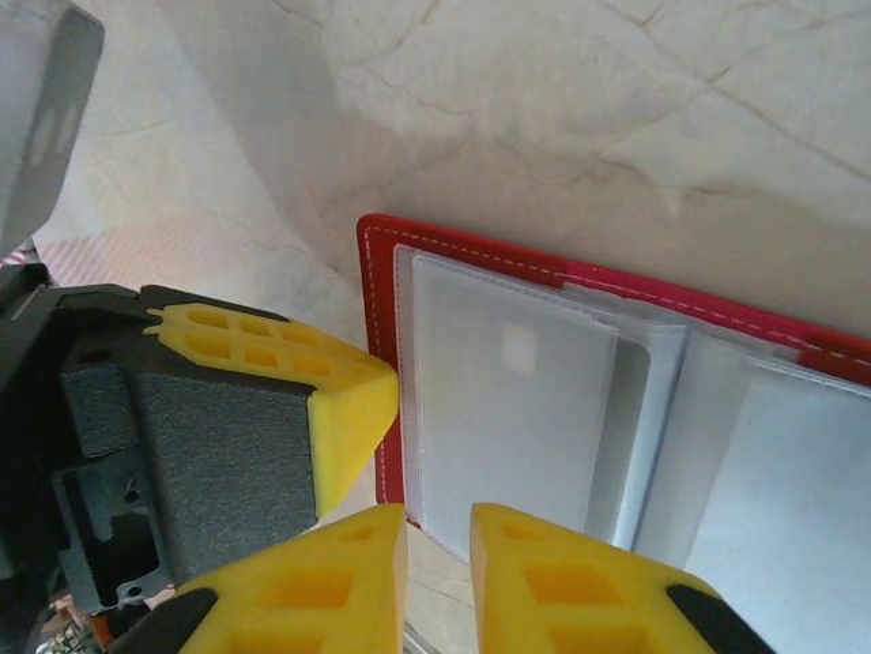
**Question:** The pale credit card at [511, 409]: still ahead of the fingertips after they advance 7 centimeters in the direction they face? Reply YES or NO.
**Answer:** NO.

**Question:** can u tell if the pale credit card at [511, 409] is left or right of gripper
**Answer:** Right.

